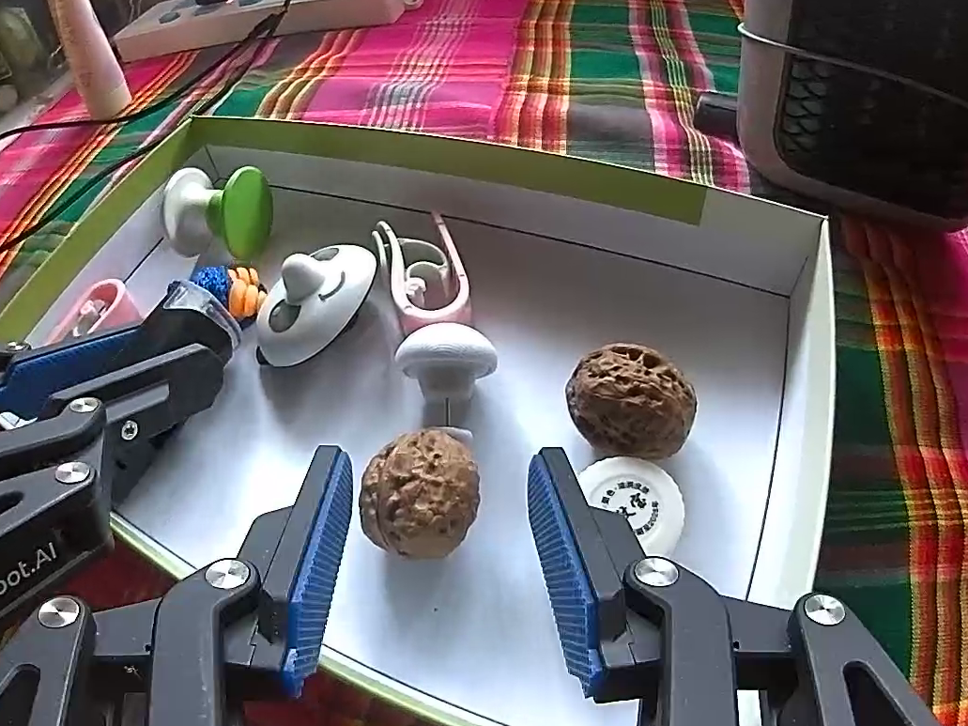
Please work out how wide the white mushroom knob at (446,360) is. 2.0 centimeters
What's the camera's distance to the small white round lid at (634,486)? 11.6 centimeters
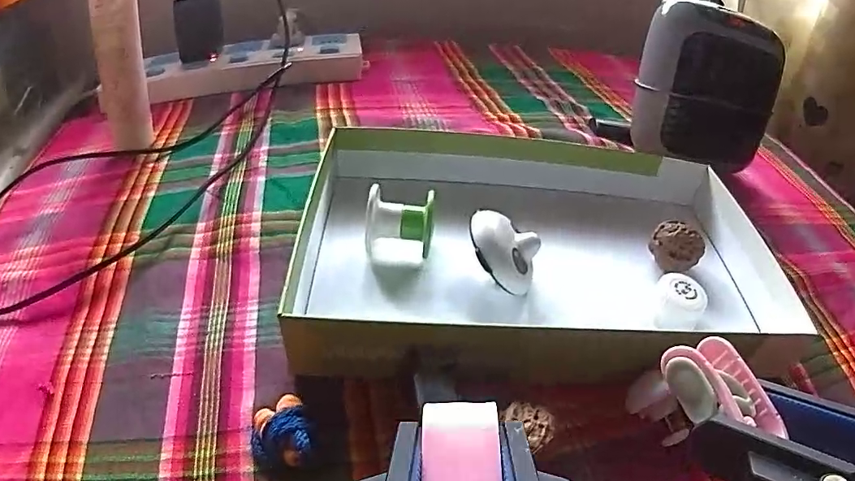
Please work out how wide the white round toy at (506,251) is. 3.5 centimeters
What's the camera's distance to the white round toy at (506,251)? 22.1 centimeters
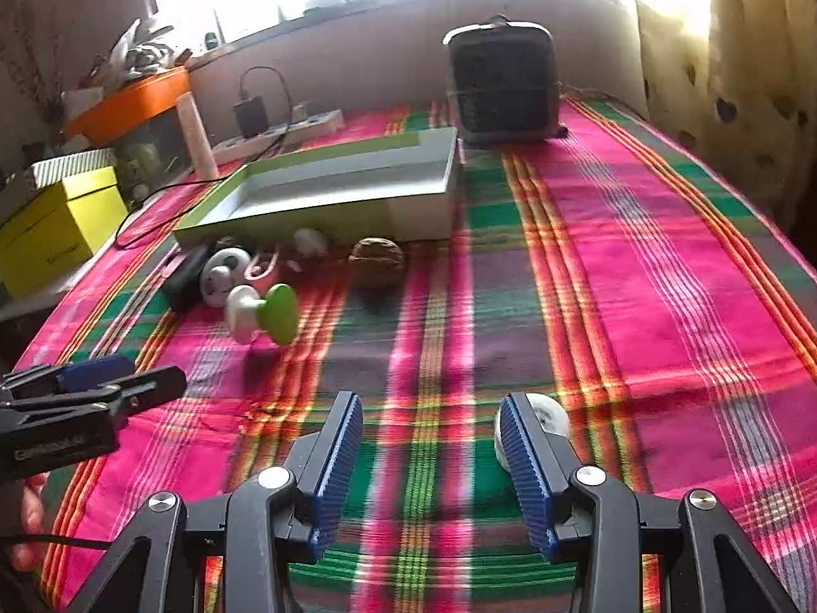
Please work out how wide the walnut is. 3.2 centimeters
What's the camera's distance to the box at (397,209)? 25.0 centimeters
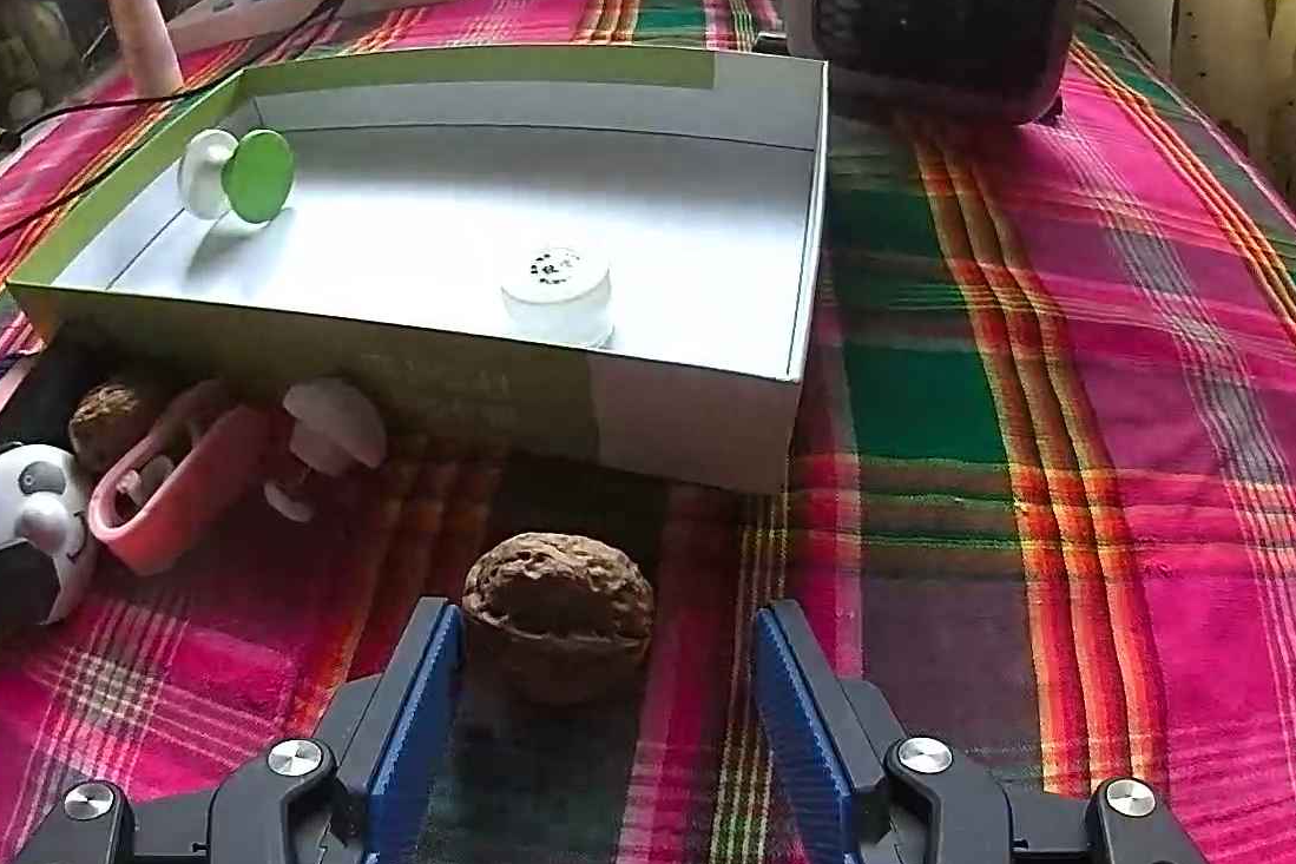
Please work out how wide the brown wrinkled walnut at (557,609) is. 3.0 centimeters
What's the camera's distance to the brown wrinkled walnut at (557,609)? 11.1 centimeters
